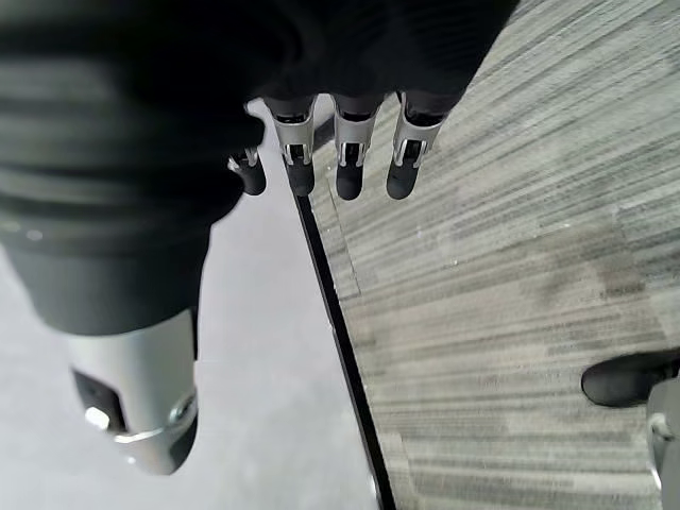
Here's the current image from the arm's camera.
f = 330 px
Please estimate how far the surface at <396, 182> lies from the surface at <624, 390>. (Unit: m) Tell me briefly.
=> About 0.56 metres apart.
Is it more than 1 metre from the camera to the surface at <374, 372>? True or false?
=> False.
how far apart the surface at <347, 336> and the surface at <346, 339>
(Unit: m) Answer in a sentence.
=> That's roughly 0.01 metres.
